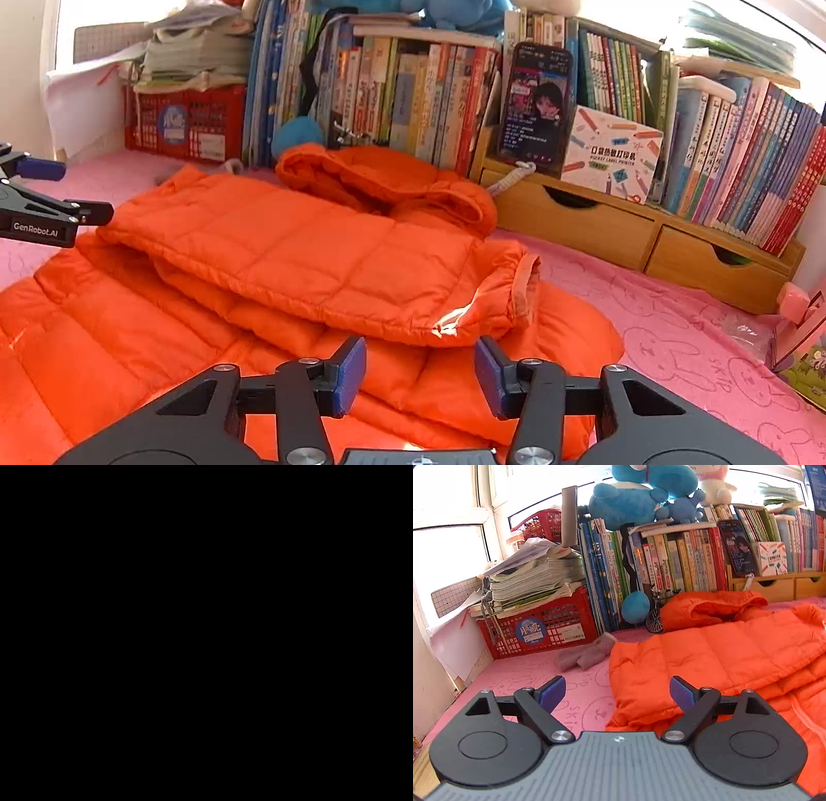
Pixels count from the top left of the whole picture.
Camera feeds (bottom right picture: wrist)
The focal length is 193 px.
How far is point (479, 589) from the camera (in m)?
0.523
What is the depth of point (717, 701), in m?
0.083
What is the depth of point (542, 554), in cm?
38.5
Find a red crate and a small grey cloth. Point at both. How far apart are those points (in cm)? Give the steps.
Red crate: pixel (542, 628), depth ≈ 48.7 cm
Small grey cloth: pixel (586, 656), depth ≈ 38.1 cm
Gap in the image plane ≈ 15.1 cm
Depth gap = 48.7 - 38.1 = 10.6 cm
Total distance = sqrt(gap in the image plane^2 + depth gap^2) = sqrt(15.1^2 + 10.6^2) = 18.4 cm
